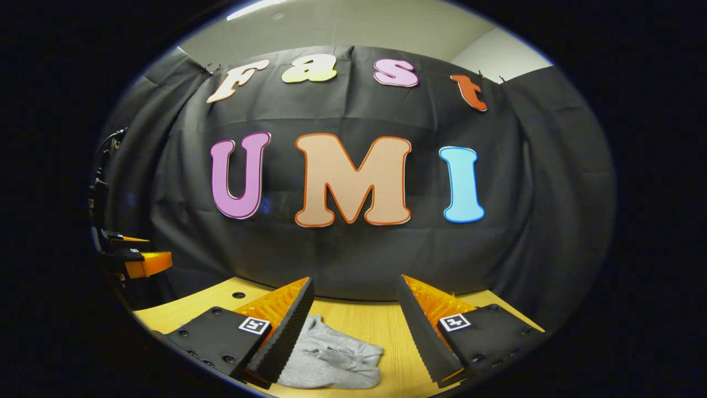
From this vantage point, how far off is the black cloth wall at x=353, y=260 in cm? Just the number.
53.1

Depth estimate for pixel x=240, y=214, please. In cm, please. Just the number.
51.4

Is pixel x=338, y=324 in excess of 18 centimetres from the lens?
Yes.

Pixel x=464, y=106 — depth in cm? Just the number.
57.9

